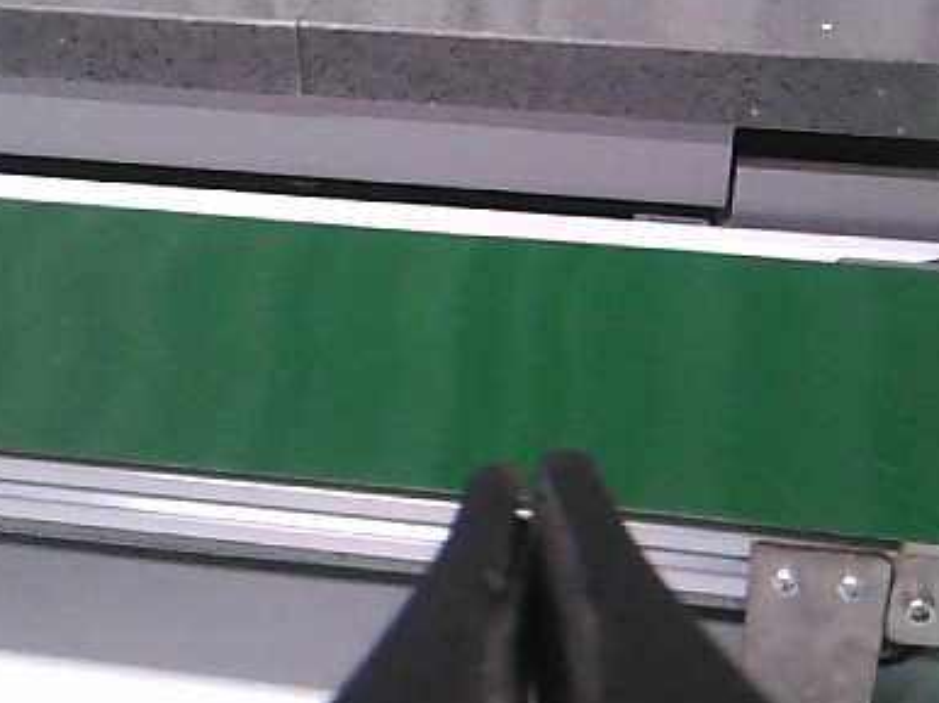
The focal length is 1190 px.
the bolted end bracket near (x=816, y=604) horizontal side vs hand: right
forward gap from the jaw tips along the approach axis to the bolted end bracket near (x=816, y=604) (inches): 5.9
